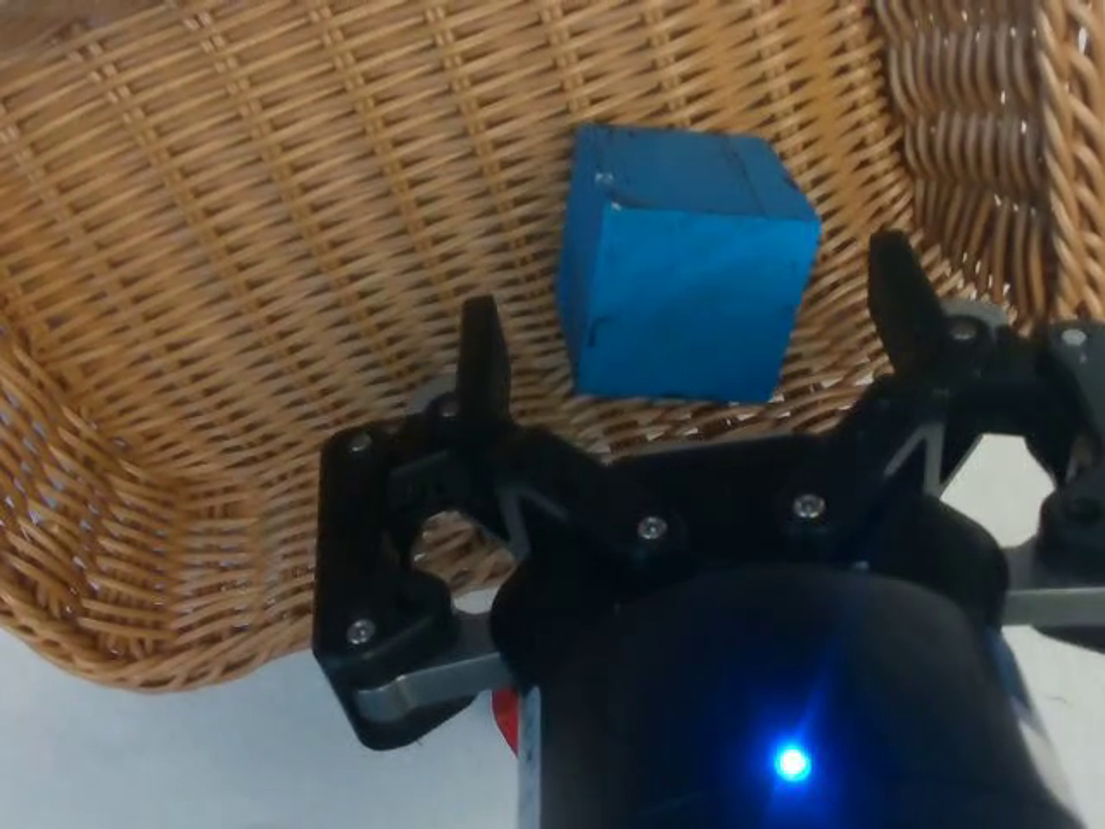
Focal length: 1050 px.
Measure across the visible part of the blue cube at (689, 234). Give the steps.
Actual size ≈ 6.8 cm
Opposite edges: (678, 398), (697, 134)
Apparent size = √((697 - 678)² + (398 - 134)²) = 265 px
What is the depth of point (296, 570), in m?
0.307
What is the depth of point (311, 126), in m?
0.265
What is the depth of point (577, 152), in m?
0.271
